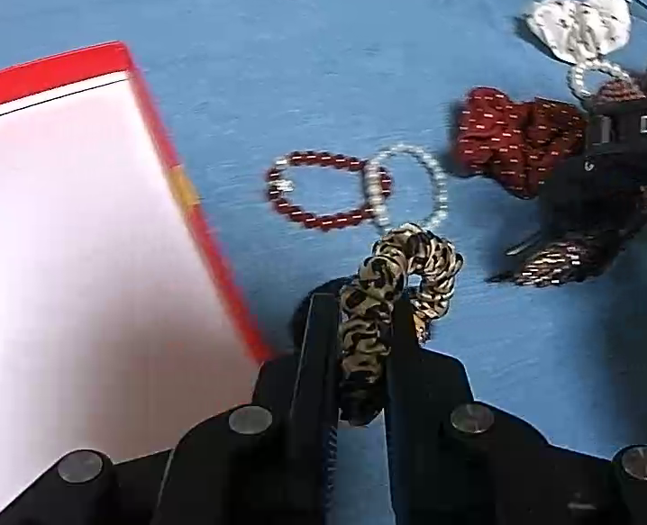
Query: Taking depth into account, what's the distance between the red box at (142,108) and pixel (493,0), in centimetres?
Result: 31.6 cm or so.
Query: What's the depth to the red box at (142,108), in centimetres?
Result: That's 29.3 cm.
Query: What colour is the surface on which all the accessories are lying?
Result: Blue
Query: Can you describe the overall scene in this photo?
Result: A black gripper holds a patterned scrunchie above a blue surface scattered with hair accessories and beaded bracelets. A red-edged object with a pale interior takes up the left side. Another dark gripper-like device reaches in from the right.
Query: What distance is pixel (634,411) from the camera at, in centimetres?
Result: It's roughly 22.3 cm from the lens.
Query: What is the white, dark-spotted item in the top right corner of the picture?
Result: A fabric scrunchie
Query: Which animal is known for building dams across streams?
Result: The beaver
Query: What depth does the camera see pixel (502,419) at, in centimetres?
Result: 8.2 cm from the camera.
